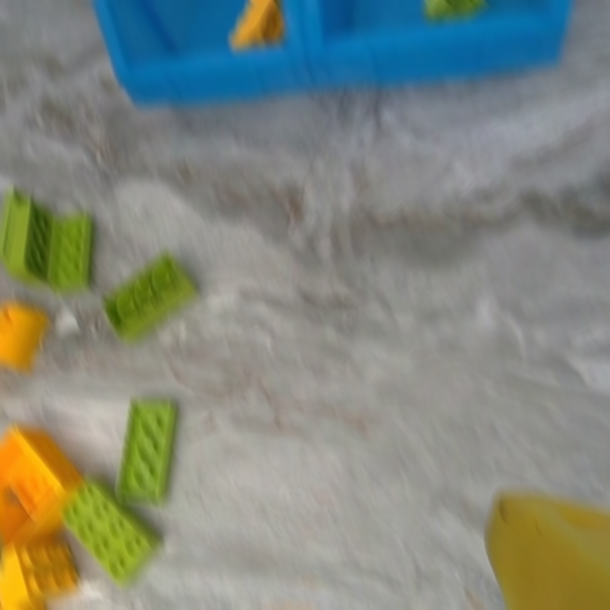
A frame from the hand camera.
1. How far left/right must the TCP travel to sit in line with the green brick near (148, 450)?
Left 0.059 m.
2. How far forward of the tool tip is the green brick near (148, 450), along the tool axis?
0.212 m.
